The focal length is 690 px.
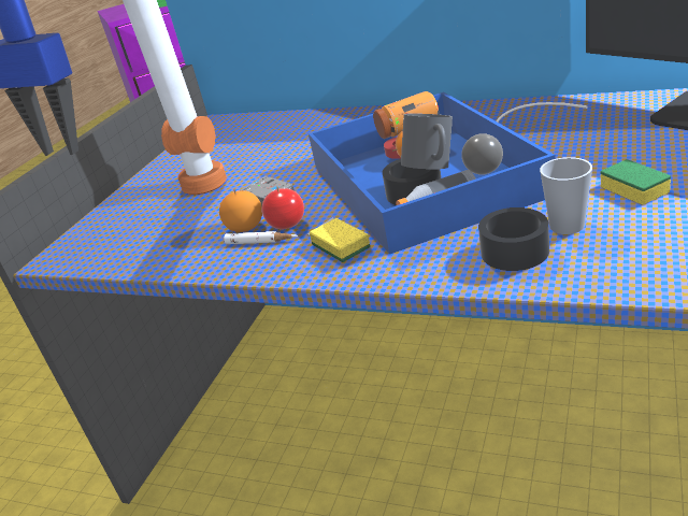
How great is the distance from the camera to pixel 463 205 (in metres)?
1.093

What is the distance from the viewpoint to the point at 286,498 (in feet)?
4.985

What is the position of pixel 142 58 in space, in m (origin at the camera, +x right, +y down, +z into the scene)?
(-0.646, -0.639, 2.225)

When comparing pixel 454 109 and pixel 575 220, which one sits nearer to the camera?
pixel 575 220

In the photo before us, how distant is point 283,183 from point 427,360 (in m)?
0.724

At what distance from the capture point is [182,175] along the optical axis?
142.4cm

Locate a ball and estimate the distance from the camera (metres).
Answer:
(482, 154), 1.110 metres

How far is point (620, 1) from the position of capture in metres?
1.318

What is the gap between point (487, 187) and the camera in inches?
42.97

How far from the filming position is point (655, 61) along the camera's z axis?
140.3cm

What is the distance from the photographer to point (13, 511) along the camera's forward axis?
1636 mm

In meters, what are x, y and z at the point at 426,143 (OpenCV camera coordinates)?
(0.134, -0.187, 1.132)

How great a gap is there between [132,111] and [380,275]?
0.821 m

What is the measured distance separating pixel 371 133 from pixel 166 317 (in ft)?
2.268

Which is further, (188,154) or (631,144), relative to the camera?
(188,154)

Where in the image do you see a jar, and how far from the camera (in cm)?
(395, 112), 132.0 cm

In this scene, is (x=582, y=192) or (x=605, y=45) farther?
(x=605, y=45)

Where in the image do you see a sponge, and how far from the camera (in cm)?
[340,240], 110.2 cm

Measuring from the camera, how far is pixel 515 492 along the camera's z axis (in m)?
1.423

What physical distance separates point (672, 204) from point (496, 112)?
52.0cm
